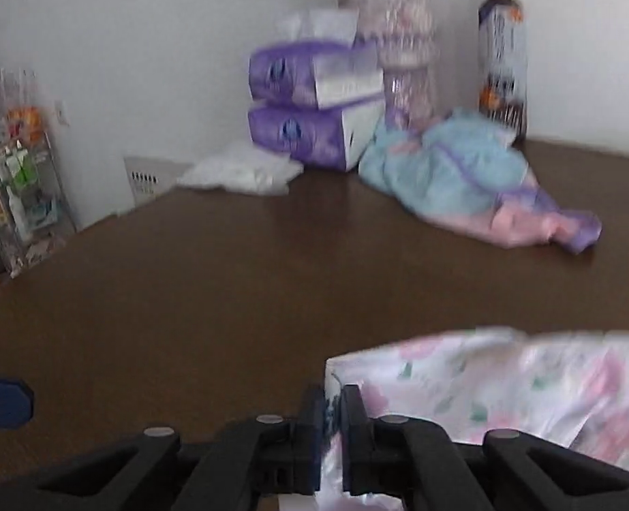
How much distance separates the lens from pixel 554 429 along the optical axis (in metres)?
0.160

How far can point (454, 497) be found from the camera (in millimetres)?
65

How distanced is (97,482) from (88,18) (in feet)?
4.813

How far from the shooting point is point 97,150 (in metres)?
1.495

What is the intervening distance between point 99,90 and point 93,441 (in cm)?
131.7

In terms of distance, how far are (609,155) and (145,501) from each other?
63.9 centimetres

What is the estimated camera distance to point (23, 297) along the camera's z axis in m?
0.421

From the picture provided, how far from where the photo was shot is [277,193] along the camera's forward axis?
1.769 ft

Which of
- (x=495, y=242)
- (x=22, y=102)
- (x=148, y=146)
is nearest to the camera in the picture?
(x=495, y=242)

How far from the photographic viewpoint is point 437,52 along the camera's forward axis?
64.9cm

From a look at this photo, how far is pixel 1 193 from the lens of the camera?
5.343ft

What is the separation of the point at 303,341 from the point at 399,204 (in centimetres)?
20.8

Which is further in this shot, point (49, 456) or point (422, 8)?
point (422, 8)

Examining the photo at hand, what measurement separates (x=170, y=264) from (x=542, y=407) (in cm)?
34.6

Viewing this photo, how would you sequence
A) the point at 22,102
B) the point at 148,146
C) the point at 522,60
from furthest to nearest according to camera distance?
the point at 22,102 > the point at 148,146 > the point at 522,60

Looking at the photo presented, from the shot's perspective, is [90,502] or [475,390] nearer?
[90,502]

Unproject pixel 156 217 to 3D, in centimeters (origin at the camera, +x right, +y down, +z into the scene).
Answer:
(-17.1, -4.2, 53.2)

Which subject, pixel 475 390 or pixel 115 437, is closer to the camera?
pixel 475 390

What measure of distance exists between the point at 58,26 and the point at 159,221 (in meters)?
1.235

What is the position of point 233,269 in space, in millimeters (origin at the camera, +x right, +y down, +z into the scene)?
(-66, 11, 412)

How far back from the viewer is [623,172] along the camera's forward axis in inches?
19.55

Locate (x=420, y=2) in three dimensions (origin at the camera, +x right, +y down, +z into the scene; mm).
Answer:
(131, -322, 580)

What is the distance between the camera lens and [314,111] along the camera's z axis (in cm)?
54.6
